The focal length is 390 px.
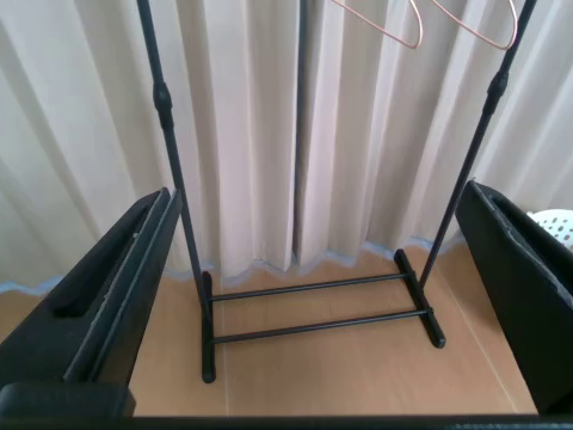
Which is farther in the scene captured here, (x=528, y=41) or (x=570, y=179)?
(x=570, y=179)

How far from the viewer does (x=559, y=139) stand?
1276mm

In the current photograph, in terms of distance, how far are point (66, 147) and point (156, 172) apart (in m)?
0.234

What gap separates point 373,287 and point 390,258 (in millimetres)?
164

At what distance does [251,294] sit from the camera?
141.2 centimetres

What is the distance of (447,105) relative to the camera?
1.103 meters

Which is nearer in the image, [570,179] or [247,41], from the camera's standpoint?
[247,41]

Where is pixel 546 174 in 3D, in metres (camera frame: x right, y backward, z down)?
(0.937, -1.394, -0.145)

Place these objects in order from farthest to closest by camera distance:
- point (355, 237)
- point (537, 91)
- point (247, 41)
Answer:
1. point (355, 237)
2. point (537, 91)
3. point (247, 41)

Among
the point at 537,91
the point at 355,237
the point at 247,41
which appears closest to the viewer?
the point at 247,41

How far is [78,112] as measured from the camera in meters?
0.976

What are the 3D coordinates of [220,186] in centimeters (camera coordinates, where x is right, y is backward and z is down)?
(-19.3, -114.7, -8.3)

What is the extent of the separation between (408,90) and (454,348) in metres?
0.827

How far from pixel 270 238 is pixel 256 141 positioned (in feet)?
1.264

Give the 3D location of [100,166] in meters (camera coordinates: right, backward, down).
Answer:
(-0.518, -1.094, -0.136)

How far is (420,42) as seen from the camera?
96.9 centimetres

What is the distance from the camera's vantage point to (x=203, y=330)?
1278 mm

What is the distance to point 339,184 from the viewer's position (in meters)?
1.284

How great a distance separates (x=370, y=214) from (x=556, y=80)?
2.281 ft

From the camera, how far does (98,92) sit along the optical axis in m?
0.966

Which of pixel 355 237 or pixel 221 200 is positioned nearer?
pixel 221 200

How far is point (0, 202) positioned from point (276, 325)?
3.014 feet

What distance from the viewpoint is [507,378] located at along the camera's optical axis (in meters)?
1.191
